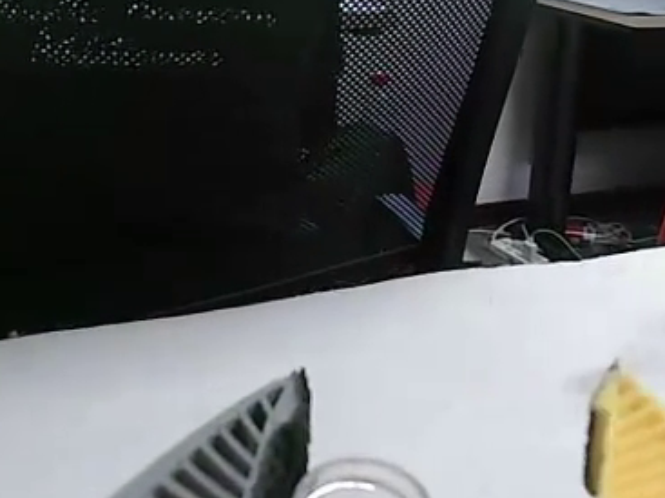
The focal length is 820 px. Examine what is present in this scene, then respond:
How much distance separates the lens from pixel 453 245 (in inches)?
25.24

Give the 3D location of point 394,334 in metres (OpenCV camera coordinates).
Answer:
(0.028, 0.038, 0.367)

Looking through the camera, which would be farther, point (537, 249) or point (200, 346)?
point (537, 249)

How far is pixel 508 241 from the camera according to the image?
2180mm

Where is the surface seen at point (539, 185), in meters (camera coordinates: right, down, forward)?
(0.564, -0.173, 2.198)

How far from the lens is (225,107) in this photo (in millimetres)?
485

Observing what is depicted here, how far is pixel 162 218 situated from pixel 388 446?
27.9cm

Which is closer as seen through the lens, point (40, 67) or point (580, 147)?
point (40, 67)

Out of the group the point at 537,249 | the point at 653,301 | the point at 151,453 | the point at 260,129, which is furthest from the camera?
the point at 537,249

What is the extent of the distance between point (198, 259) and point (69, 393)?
23.6cm

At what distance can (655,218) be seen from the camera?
94.59 inches

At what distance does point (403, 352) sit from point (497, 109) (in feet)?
0.886

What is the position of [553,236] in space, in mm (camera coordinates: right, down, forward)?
(583, -33, 2126)

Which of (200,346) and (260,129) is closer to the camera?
(200,346)

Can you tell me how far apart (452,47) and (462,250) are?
19.1 cm

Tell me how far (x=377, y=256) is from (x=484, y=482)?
35.6 cm

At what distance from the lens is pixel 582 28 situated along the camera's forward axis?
78.63 inches

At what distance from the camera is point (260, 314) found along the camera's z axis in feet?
1.255

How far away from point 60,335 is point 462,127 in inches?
12.57

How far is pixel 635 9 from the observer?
5.821 ft

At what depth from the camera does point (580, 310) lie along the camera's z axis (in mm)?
391

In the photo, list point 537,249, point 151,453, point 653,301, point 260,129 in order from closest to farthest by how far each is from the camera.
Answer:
1. point 151,453
2. point 653,301
3. point 260,129
4. point 537,249

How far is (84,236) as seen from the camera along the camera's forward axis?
1.706 ft
